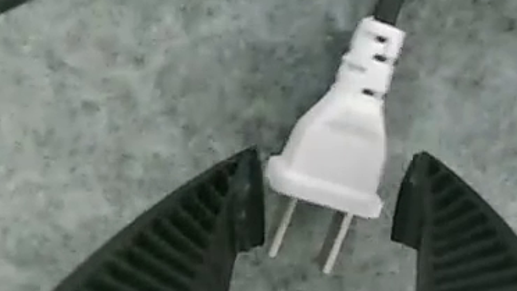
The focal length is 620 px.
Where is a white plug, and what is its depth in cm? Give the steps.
Pixel: (331, 162)
Opposite edges: (289, 137), (385, 150)
Size in the image = √((385 − 289)² + (150 − 137)²) = 97 px
Real size ≈ 2.0 cm
Depth = focal length × real size ÷ size in the image = 620 × 2.0 ÷ 97 = 12.8 cm
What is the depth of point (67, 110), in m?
0.130
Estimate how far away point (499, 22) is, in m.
0.144
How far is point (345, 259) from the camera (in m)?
0.145
